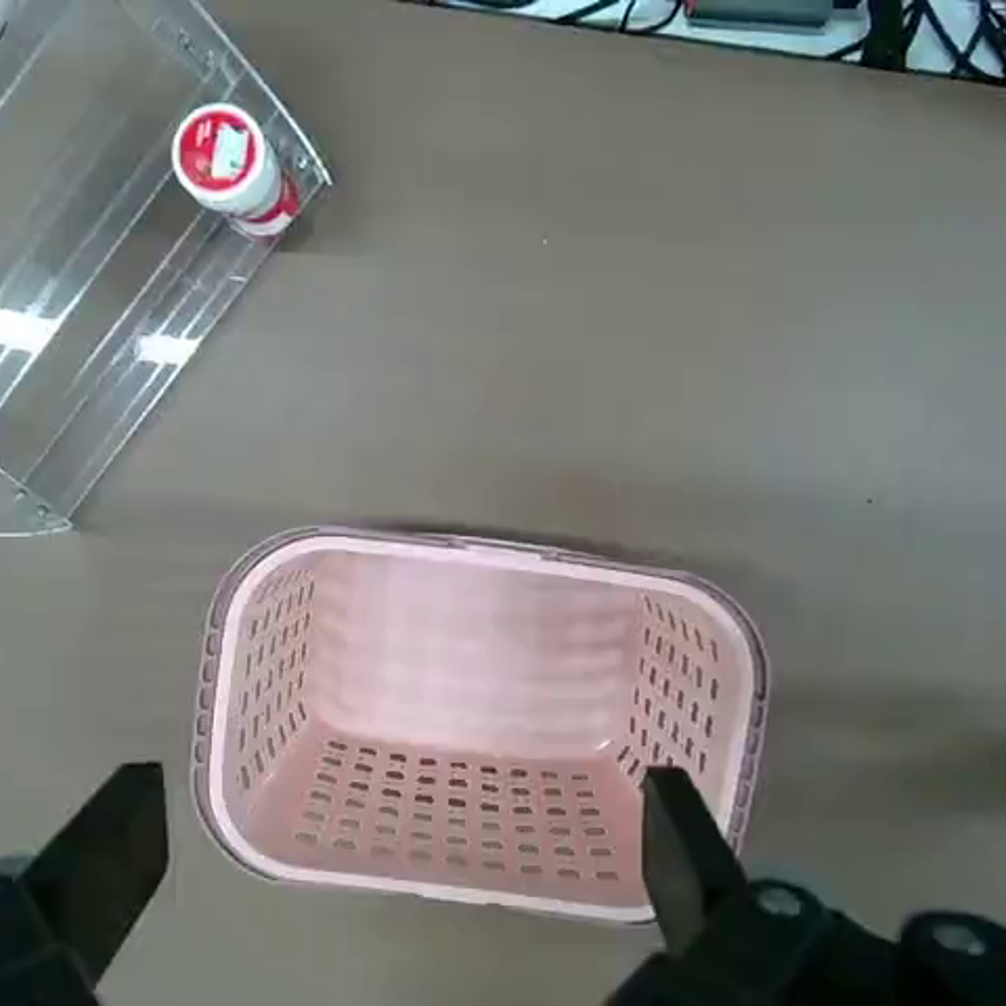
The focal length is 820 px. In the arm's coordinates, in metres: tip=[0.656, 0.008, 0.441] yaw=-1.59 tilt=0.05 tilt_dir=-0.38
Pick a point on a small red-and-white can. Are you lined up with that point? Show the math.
Small red-and-white can: at (229, 170)
Going straight down, the gripper lands at: (440, 536)
Gap right in the picture: about -0.116 m
Gap up in the picture: about 0.220 m
Picture right, in the arm's axes = (cos(yaw), sin(yaw)) = (cos(-1.59), sin(-1.59)) = (-0.019, -1.000)
Picture up, in the arm's axes = (-sin(yaw), cos(yaw)) = (1.000, -0.019)
Move = gap right * picture right + gap up * picture up = -0.116 * (-0.019, -1.000) + 0.220 * (1.000, -0.019) = (0.222, 0.112) m
Target = tip + move = (0.656, 0.008) + (0.222, 0.112) = (0.878, 0.120) m
Length of the move = sqrt(0.222^2 + 0.112^2) = 0.249 m
Lined up (within 0.02 m)? 0.249 >= 0.02, so no
